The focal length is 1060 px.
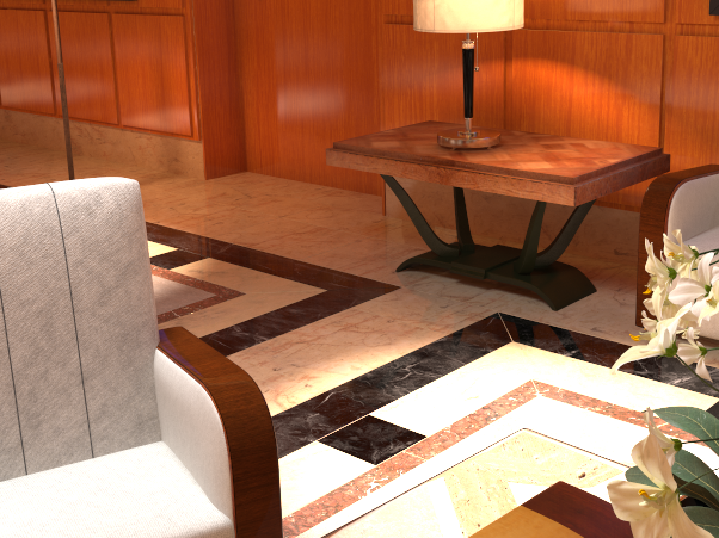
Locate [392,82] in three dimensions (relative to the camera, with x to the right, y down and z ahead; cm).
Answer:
(17, -96, 543)

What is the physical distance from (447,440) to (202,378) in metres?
1.20

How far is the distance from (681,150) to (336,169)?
2456 mm

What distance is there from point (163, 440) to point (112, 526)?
390 millimetres

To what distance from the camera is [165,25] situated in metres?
6.58

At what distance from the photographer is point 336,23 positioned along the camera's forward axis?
6.10 m

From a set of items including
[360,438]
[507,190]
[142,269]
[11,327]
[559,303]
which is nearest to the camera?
[11,327]

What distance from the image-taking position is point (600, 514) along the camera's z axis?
186 cm

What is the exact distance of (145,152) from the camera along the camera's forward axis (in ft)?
23.4

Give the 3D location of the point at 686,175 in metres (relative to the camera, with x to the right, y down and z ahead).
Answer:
(1.19, -0.34, 3.87)

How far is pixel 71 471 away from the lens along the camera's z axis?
2.29m

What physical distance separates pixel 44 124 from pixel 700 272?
7206 mm

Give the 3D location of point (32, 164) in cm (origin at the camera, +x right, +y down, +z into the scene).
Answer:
(-231, -74, 742)

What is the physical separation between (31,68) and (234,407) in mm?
6314

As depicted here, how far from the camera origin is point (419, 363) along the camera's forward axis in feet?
12.4

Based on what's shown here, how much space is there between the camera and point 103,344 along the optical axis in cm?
235

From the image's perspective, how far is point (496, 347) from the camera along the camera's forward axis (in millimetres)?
3909

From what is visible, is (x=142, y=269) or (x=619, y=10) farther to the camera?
(x=619, y=10)

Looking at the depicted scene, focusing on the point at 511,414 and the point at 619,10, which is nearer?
the point at 511,414

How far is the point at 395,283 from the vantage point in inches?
183

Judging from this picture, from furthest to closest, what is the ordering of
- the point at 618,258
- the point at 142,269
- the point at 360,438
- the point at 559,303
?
the point at 618,258, the point at 559,303, the point at 360,438, the point at 142,269

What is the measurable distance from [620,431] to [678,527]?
7.07ft

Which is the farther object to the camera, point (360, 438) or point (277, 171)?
point (277, 171)
